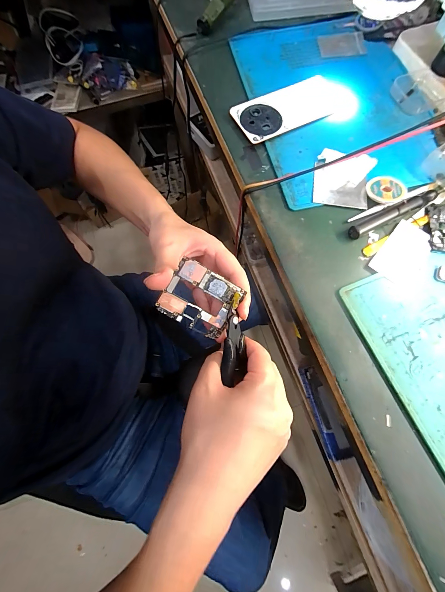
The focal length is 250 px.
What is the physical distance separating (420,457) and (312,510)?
2.789ft

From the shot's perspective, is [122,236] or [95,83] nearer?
[95,83]

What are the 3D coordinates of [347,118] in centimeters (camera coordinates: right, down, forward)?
(17.9, -25.5, 36.1)

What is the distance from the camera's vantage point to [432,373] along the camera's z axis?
0.26 meters

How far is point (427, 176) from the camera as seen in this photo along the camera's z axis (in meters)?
0.33

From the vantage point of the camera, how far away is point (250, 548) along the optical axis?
16.49 inches

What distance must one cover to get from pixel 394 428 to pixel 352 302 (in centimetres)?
12.8

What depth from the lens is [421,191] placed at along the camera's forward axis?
1.043 feet

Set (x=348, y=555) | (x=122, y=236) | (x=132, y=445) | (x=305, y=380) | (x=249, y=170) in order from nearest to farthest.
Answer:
(x=249, y=170) < (x=305, y=380) < (x=132, y=445) < (x=348, y=555) < (x=122, y=236)

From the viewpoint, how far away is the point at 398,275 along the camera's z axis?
28.9 cm

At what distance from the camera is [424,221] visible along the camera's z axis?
30.9 centimetres

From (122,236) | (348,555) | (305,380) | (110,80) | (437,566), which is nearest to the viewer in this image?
(437,566)

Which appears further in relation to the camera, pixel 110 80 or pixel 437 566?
pixel 110 80

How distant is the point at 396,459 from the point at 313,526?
880 mm

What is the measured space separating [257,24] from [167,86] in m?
0.38

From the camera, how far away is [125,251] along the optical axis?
1203mm

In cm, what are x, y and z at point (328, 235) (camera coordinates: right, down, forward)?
(13.2, -7.5, 31.1)

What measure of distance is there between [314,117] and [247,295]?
30.8 centimetres

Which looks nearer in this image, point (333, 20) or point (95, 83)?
point (333, 20)

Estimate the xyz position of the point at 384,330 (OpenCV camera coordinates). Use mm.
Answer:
(173, 37, 269)

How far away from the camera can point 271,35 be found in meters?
0.43

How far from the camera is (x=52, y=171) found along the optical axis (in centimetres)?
32.2

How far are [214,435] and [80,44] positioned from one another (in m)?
1.08
